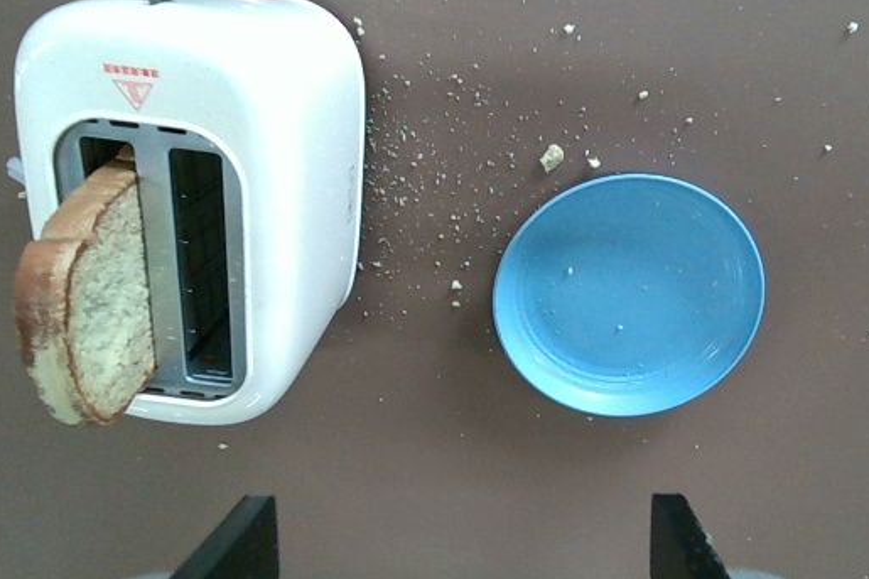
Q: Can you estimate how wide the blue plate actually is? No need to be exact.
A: around 0.20 meters
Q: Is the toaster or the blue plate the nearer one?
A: the toaster
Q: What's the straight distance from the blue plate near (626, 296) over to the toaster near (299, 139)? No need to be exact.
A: around 0.28 meters
